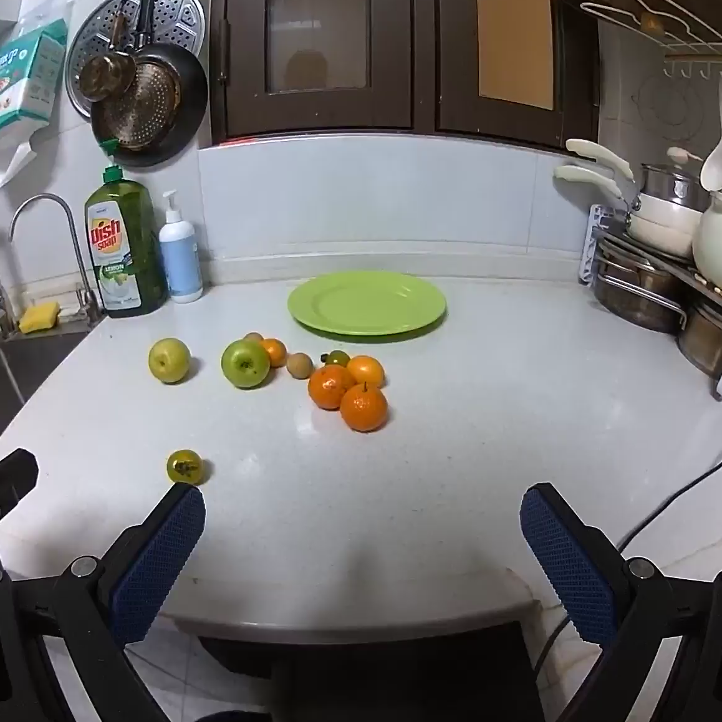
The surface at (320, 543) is 0.0 cm above the countertop.
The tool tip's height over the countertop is 13.0 cm.
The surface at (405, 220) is 10.3 cm above the countertop.
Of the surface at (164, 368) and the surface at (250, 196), the surface at (164, 368) is lower.
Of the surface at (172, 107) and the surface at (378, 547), the surface at (172, 107) is higher.
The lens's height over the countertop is 23.2 cm.
